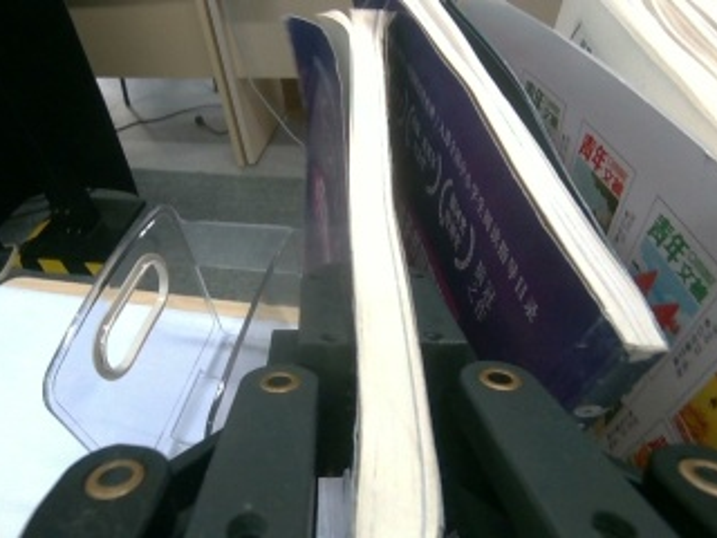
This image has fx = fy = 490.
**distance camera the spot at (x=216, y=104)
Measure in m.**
2.059 metres

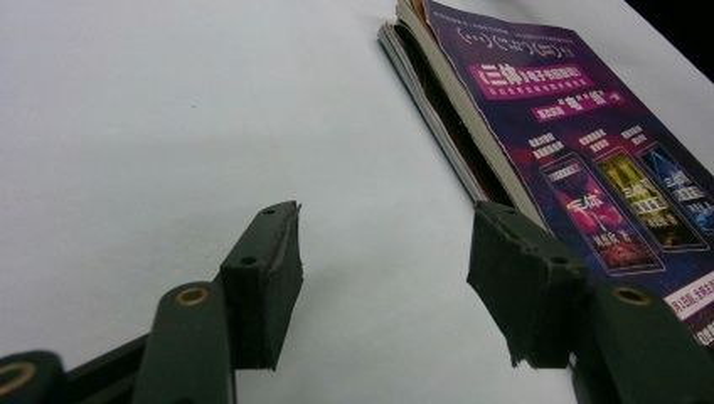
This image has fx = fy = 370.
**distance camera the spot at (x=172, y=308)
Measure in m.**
0.063 metres

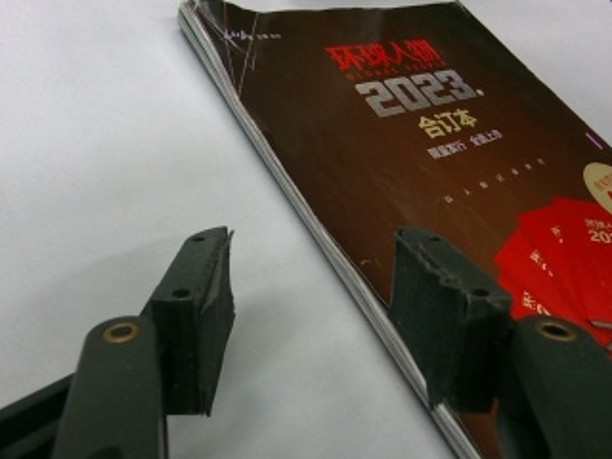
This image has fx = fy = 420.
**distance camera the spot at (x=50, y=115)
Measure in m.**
0.143 metres

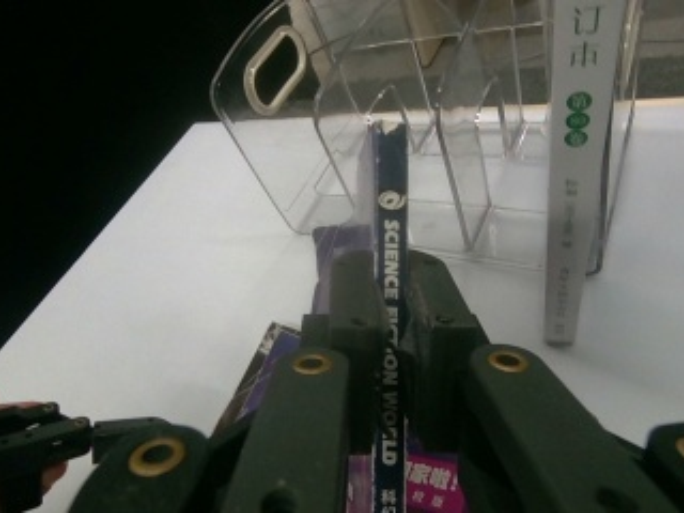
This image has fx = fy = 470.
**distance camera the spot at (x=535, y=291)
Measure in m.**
0.285 metres

